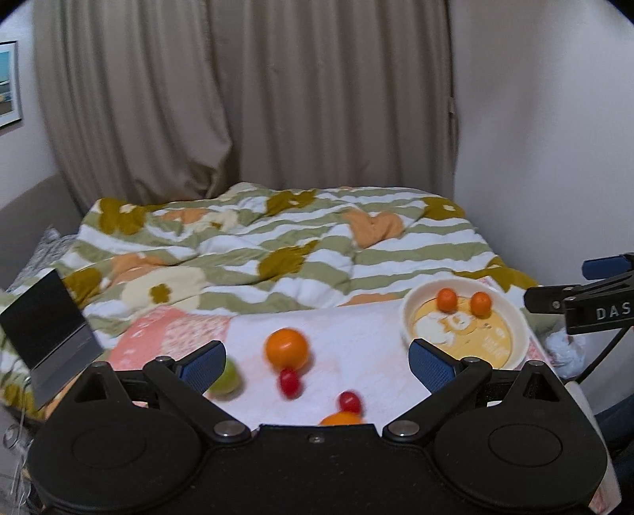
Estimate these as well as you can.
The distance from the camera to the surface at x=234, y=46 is 102.0 centimetres.
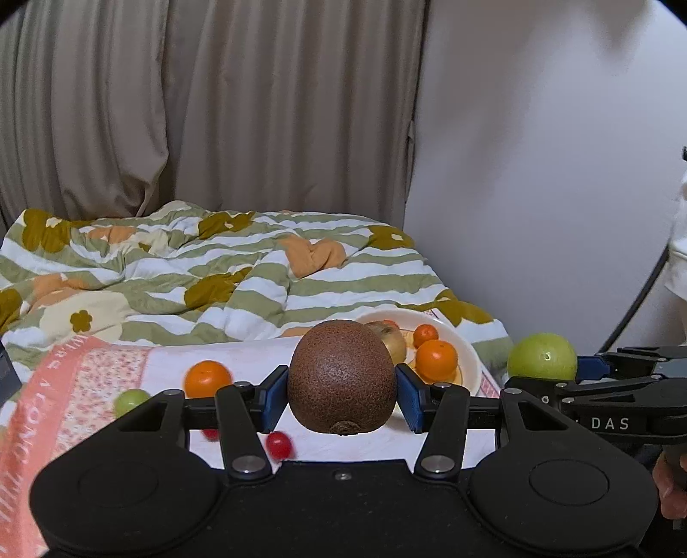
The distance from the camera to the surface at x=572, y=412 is 12.3 centimetres.
